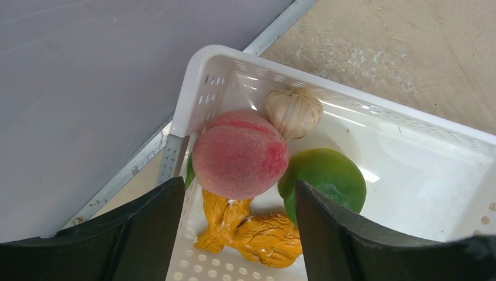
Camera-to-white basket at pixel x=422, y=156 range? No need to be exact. approximately 243 mm
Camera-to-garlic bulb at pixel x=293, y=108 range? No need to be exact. approximately 197 mm
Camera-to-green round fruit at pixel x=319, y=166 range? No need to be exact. approximately 202 mm
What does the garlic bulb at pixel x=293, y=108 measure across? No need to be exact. approximately 46 mm
